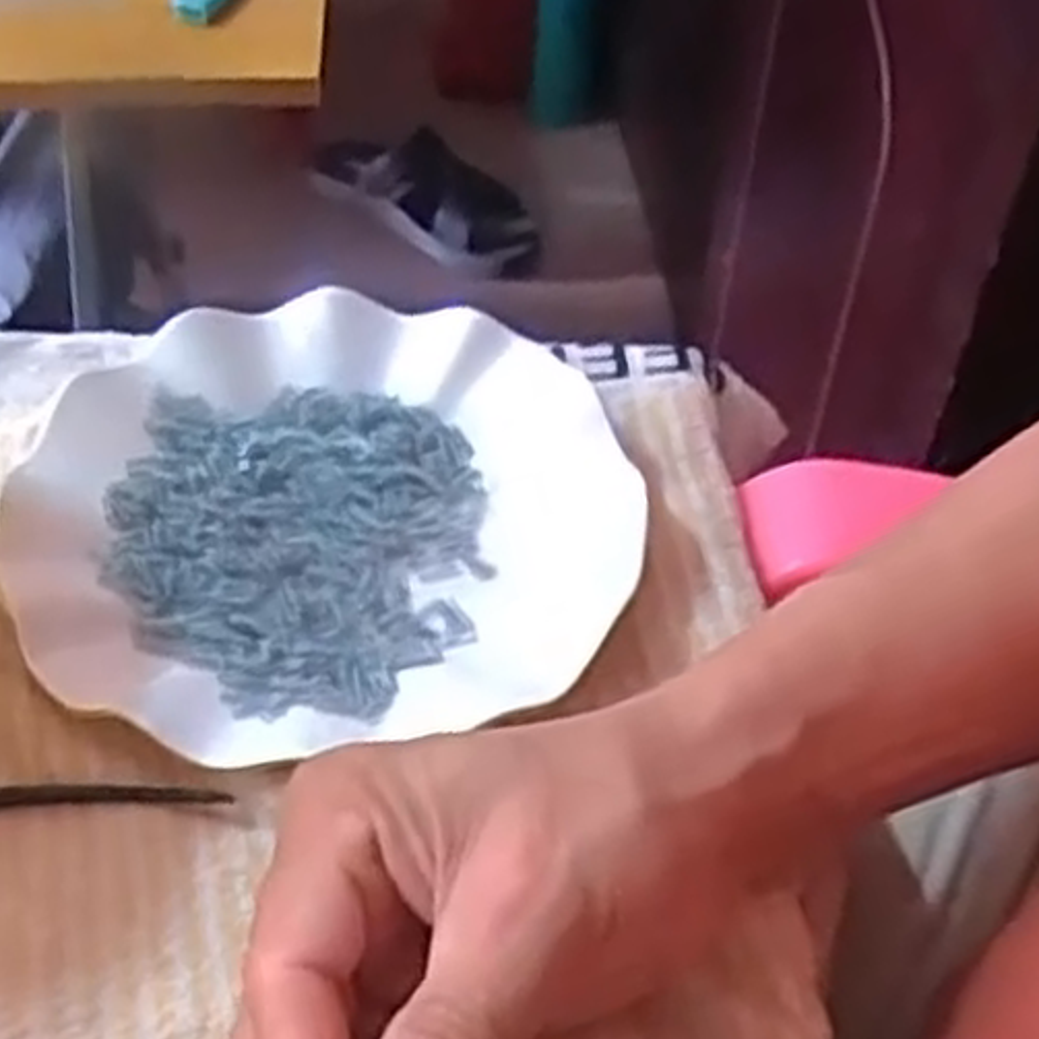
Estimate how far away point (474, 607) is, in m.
0.43
